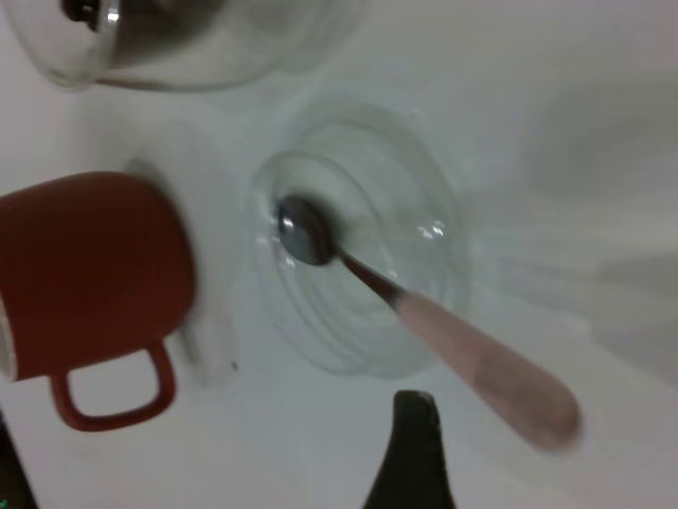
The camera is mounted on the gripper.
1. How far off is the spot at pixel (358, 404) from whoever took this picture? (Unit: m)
0.254 meters.
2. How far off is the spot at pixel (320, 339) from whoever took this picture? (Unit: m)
0.261 meters.
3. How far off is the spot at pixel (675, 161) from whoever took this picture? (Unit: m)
0.144 meters.
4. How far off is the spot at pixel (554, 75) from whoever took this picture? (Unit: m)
0.159 meters.
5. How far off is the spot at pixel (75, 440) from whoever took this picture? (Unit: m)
0.600 meters.
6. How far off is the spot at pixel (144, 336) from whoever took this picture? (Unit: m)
0.311 meters.
